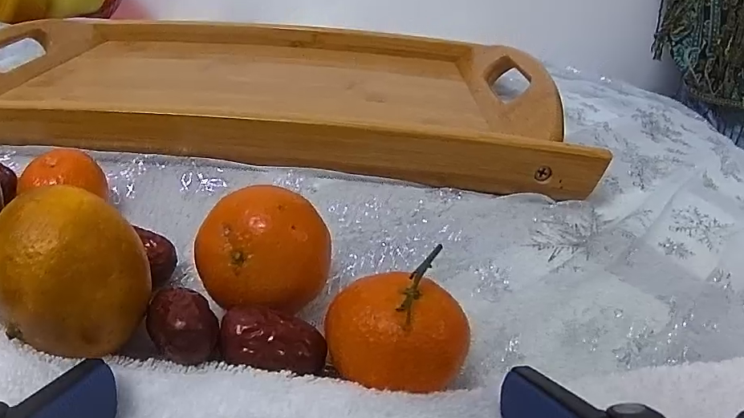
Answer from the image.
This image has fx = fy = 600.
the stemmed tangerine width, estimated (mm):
37
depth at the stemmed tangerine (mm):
148
